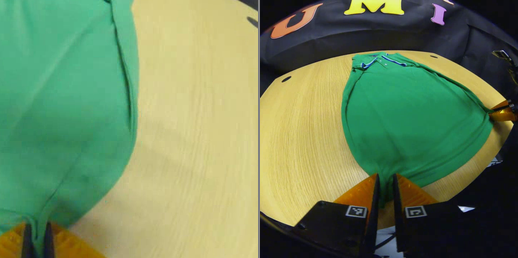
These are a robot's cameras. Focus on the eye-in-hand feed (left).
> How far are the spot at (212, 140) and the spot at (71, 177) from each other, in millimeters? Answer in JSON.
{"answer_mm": 133}
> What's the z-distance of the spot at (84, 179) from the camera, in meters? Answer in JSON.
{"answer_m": 0.155}
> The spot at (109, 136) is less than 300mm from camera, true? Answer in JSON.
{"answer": true}
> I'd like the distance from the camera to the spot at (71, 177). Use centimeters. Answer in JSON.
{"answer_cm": 15.2}
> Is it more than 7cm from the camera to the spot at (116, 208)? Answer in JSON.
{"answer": true}
